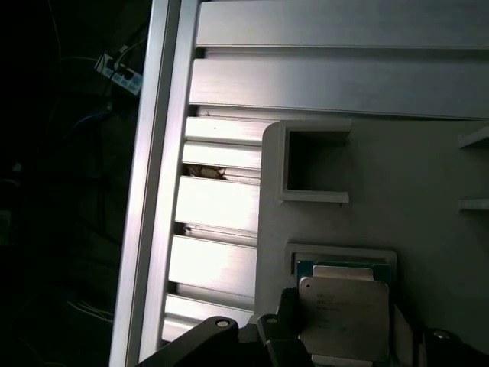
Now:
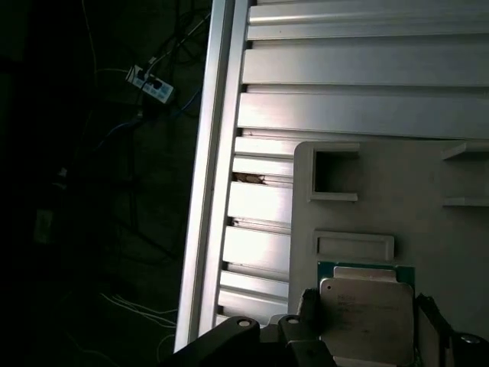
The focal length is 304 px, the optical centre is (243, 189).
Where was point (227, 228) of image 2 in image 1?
[174, 237]
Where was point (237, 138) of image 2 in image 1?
[189, 119]
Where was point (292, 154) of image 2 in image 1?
[260, 139]
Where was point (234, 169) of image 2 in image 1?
[184, 159]
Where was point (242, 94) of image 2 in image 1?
[196, 60]
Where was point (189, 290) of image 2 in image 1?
[123, 319]
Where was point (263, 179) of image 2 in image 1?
[223, 173]
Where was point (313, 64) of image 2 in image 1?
[290, 22]
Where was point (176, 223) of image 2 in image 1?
hidden
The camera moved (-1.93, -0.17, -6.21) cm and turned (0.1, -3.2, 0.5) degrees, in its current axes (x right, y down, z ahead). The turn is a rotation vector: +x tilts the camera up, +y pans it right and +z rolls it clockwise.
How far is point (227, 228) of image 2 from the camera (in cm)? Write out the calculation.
In image 1: (174, 237)
Lens distortion: small
Without the rotation = (174, 237) rotated by (-0.1, 3.2, -0.5) degrees = (192, 238)
Shift in x = 192 - 227 = -35 px
Pixels from centre = 192 - 243 = -51 px
Depth = (focal length * move right - pixels from centre * move ahead) / shift = (304 * (-1.93) - (-51) * (-6.21)) / (-35) = (-586.72 - 316.71) / (-35) = -903.43 / (-35) = 25.8 cm
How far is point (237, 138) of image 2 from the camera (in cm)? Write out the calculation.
In image 1: (189, 119)
Lens distortion: small
Without the rotation = (189, 119) rotated by (-0.1, 3.2, -0.5) degrees = (206, 121)
Shift in x = 206 - 237 = -31 px
Pixels from centre = 206 - 243 = -37 px
Depth = (focal length * move right - pixels from centre * move ahead) / shift = (304 * (-1.93) - (-37) * (-6.21)) / (-31) = (-586.72 - 229.77) / (-31) = -816.49 / (-31) = 26.3 cm
